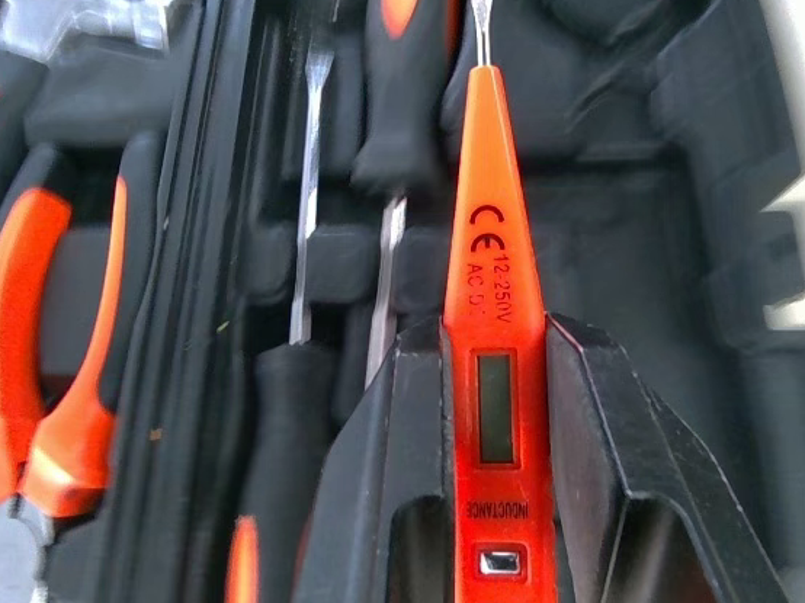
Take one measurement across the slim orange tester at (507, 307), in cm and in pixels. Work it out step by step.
True span ≈ 1.6 cm
Edges: (443, 311), (543, 306)
Span in pixels = √((543 − 443)² + (311 − 306)²) = 100 px
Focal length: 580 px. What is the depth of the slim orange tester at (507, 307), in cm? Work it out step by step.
Distance = focal length × true span / span in pixels = 580 × 1.6 / 100 = 9.3 cm
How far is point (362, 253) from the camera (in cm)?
14.6
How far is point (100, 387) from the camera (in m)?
0.143
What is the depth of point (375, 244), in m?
0.147
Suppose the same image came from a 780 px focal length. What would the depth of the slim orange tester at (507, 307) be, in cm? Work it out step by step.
Distance = focal length × true span / span in pixels = 780 × 1.6 / 100 = 12.5 cm
